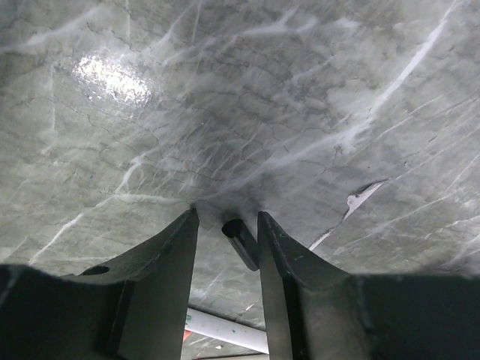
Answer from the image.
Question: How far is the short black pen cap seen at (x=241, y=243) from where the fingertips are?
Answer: 1.6 centimetres

